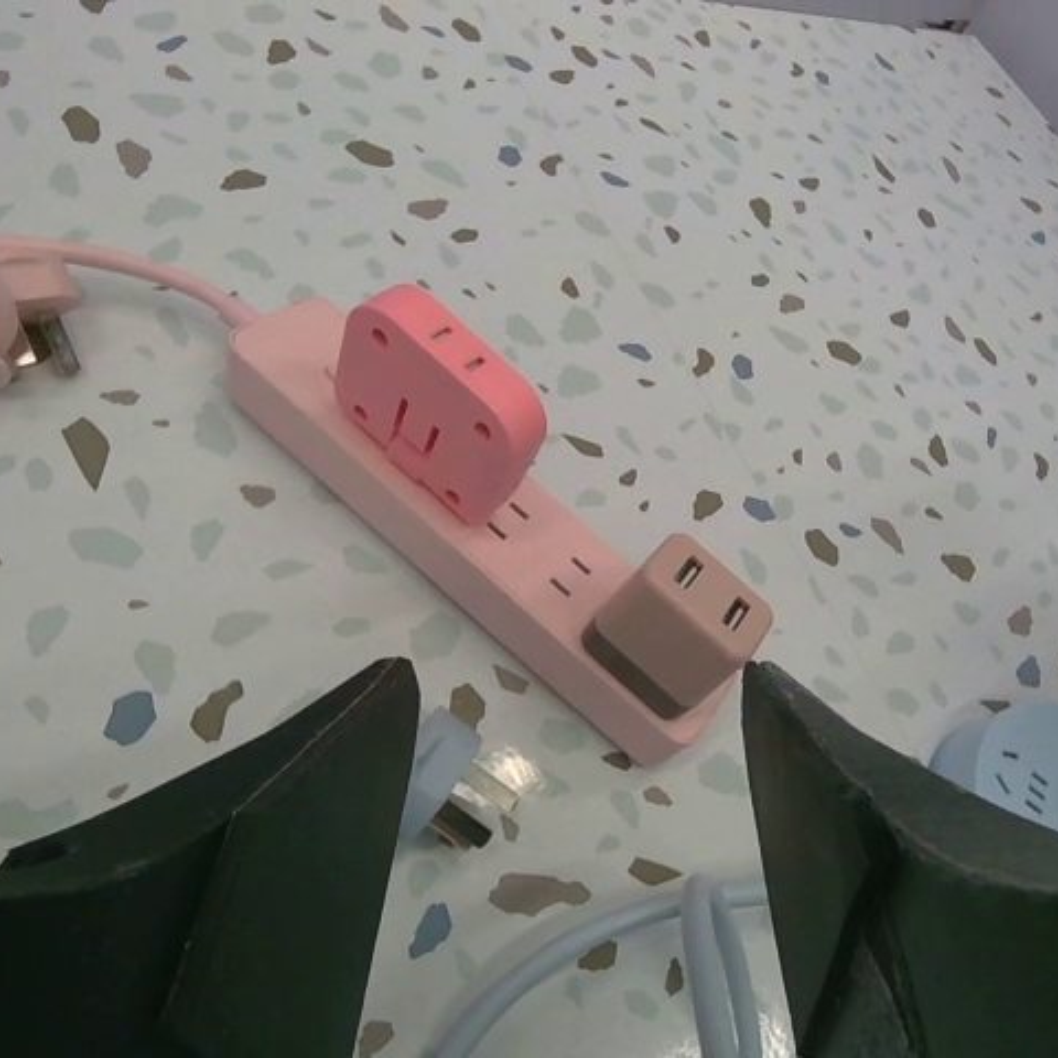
From the camera's viewpoint, should the pink strip be moved left or right to close the sideways gap to the tan charger? Answer in JSON.
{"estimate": "right"}
If a flashlight at the tan charger were aimed straight at the red adapter, which way across the photo would its beam point, right or left? Answer in JSON.
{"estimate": "left"}
